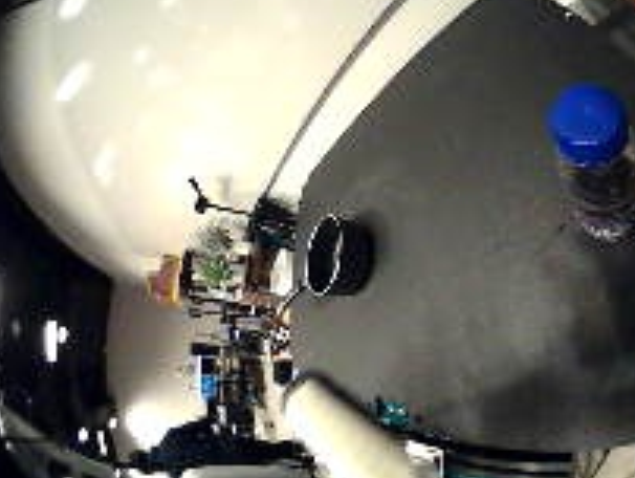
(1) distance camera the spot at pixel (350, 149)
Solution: 80.4 cm from the camera.
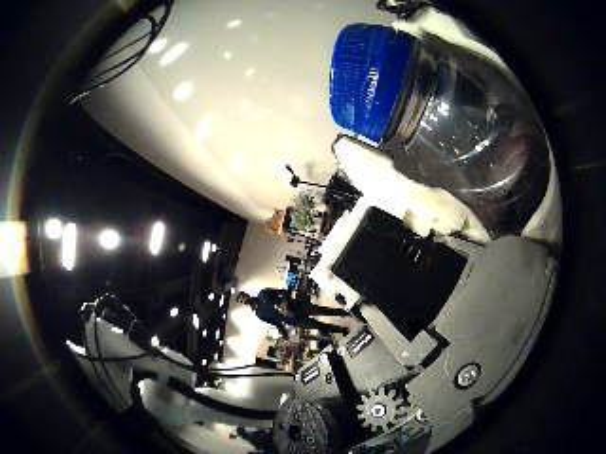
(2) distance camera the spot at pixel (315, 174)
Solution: 136.9 cm from the camera.
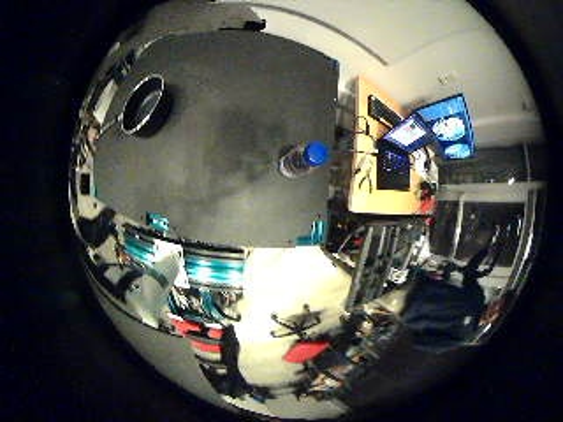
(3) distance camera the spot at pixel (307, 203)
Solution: 43.2 cm from the camera.
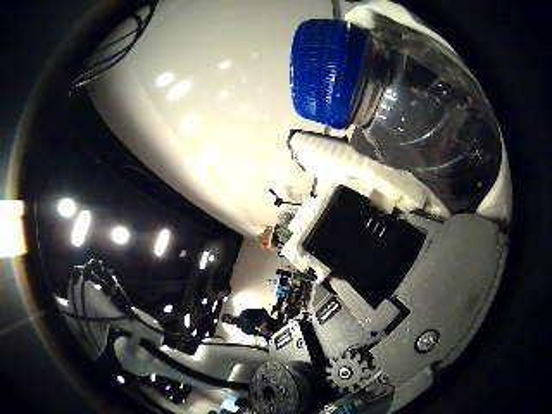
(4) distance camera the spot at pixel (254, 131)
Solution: 85.1 cm from the camera.
